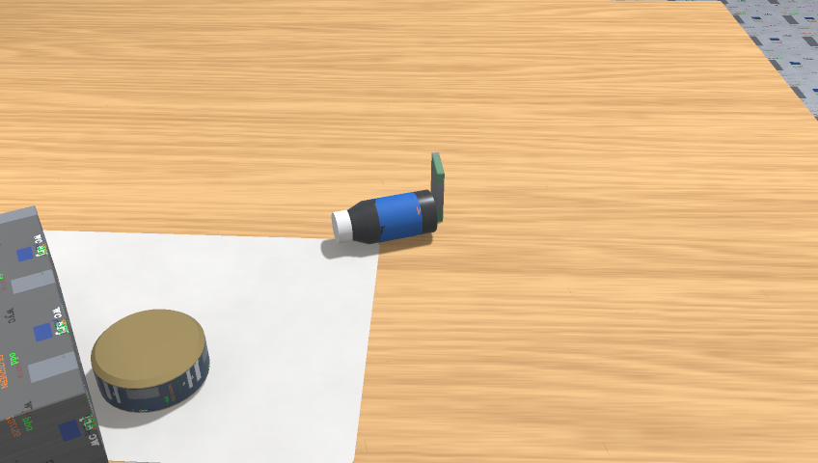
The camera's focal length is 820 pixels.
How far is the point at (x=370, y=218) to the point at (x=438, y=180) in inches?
3.1 inches
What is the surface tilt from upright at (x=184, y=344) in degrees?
90 degrees
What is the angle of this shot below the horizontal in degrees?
36 degrees
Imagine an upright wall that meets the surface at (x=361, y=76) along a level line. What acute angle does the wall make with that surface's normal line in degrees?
0 degrees
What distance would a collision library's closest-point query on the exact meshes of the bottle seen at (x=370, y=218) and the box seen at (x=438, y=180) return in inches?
0.4 inches
